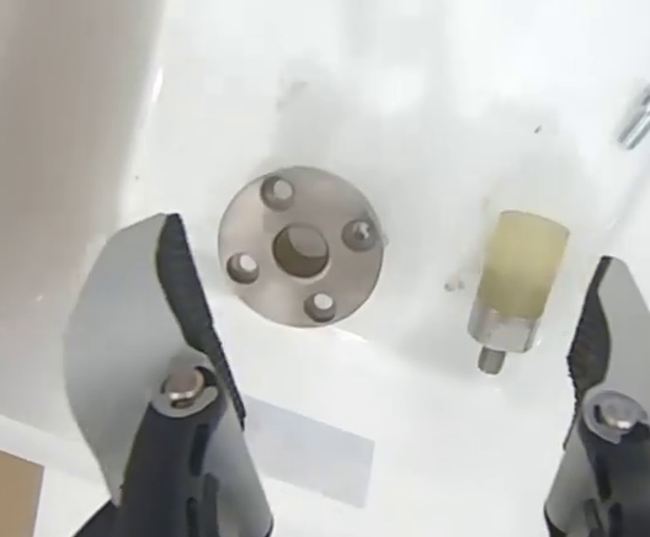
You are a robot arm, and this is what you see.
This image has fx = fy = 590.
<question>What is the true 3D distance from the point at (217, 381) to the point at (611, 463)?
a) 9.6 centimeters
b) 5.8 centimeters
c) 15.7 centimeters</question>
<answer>b) 5.8 centimeters</answer>
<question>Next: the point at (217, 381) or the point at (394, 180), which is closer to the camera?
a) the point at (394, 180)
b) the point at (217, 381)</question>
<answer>b) the point at (217, 381)</answer>
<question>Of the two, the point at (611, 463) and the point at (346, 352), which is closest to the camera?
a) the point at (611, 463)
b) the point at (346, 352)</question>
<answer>a) the point at (611, 463)</answer>
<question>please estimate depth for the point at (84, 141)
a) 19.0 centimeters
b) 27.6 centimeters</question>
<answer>a) 19.0 centimeters</answer>
